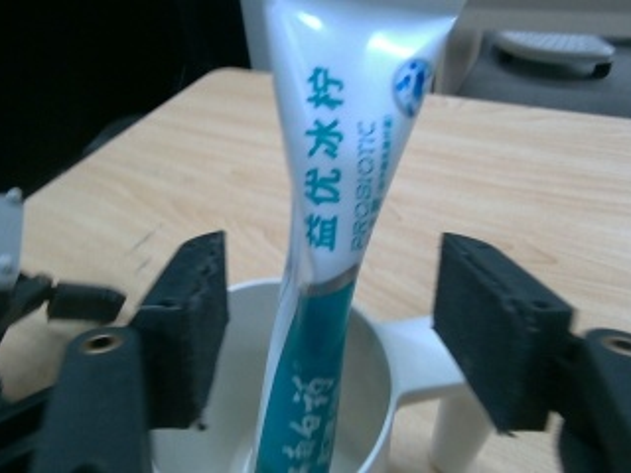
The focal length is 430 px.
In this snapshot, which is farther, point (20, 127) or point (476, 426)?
point (20, 127)

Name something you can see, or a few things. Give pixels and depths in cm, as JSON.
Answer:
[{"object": "white mug", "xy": [371, 393], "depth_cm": 13.4}]

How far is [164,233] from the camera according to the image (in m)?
0.320

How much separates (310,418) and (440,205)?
0.245 meters

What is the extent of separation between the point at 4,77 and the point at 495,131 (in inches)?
50.60

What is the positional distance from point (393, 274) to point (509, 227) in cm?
8.8

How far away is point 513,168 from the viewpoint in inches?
13.29

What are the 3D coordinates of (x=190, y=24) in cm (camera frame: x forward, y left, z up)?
(130.1, 38.8, 65.6)

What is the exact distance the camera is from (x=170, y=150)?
409 mm

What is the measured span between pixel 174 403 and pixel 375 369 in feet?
0.237

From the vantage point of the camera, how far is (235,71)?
1.757 feet

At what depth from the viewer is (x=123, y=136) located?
1.448ft

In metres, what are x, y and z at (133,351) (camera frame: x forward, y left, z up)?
(0.064, 0.028, -0.018)

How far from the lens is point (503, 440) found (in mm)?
197

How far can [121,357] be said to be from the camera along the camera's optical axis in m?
0.063

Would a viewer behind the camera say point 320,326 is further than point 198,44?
No

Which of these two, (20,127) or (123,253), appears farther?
(20,127)

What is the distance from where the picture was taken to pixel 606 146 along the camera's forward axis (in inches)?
13.57
